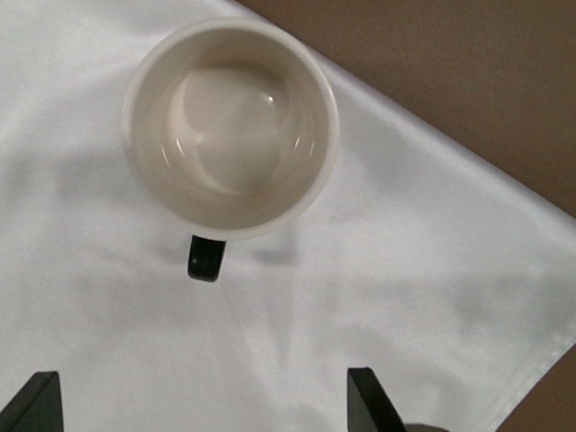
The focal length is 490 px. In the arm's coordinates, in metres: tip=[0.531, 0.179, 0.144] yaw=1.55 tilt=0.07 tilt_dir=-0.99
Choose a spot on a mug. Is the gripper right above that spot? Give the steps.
Mug: pixel (230, 112)
Where the gripper would land: (231, 259)
Gap right in the picture ≈ 0.001 m
Gap up in the picture ≈ 0.090 m
Picture right, in the arm's axes = (cos(yaw), sin(yaw)) = (cos(1.55), sin(1.55)) = (0.021, 1.000)
Picture up, in the arm's axes = (-sin(yaw), cos(yaw)) = (-1.000, 0.021)
Move = gap right × picture right + gap up × picture up = 0.001 × (0.021, 1.000) + 0.090 × (-1.000, 0.021) = (-0.090, 0.003) m
Target = tip + move = (0.531, 0.179) + (-0.090, 0.003) = (0.441, 0.182) m
Distance to move = √((-0.090)² + 0.003²) = 0.090 m
Lined up (within 0.02 m)? 0.090 ≥ 0.02, so no
